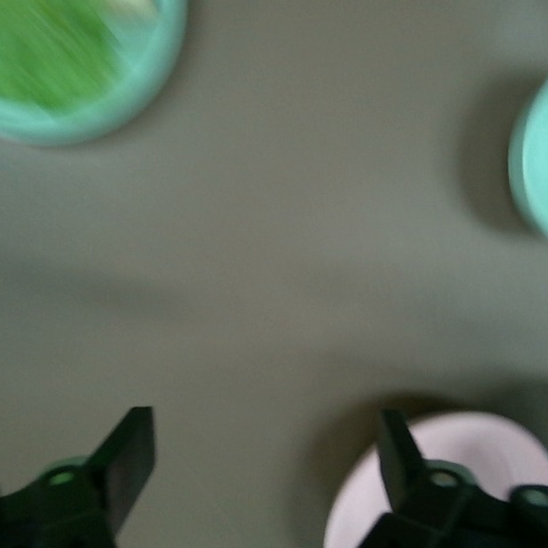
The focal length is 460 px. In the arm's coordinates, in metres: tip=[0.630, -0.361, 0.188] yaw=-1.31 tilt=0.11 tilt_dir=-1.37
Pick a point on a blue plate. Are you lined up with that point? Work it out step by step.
Blue plate: pixel (150, 45)
Where the gripper would land: (254, 326)
Error right in the picture ≈ -0.068 m
Error up in the picture ≈ 0.204 m
Picture right, in the arm's axes = (cos(yaw), sin(yaw)) = (cos(-1.31), sin(-1.31)) = (0.258, -0.966)
Picture up, in the arm's axes = (-sin(yaw), cos(yaw)) = (0.966, 0.258)
Move = error right * picture right + error up * picture up = -0.068 * (0.258, -0.966) + 0.204 * (0.966, 0.258) = (0.180, 0.118) m
Target = tip + move = (0.630, -0.361) + (0.180, 0.118) = (0.810, -0.243) m
Length of the move = sqrt(0.180^2 + 0.118^2) = 0.215 m
Lined up (within 0.02 m)? 0.215 >= 0.02, so no
